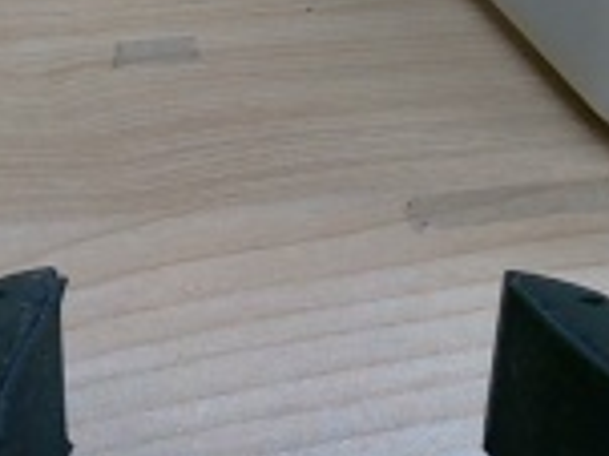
how far is the point at (510, 397) from the point at (369, 276) in real life
I need it in cm. Leave out the unit.
=> 7.0
How far is the point at (336, 369) from the point at (328, 147), in cm? Leave out the unit.
=> 6.1
How far is the point at (510, 397) from me, looking through this camera, in cm? Leave out the unit.
=> 9.9
Which one is more in the foreground, the point at (135, 349) or the point at (223, 199)?
=> point at (135, 349)
Find the distance between the point at (316, 316) and the camera. I need it in cm. Leave out the unit.
=> 15.8
Please tell me the depth of the point at (369, 276) as seen from the camera. I need it in cm. Leave out the unit.
=> 16.8
Tell me how far into the scene the point at (336, 369) sits, measured from the camera. I need it in cm. Leave out the unit.
=> 15.0
Between the point at (135, 349) and the point at (316, 316), how far is it, in cm? Leave out the unit.
=> 3.4
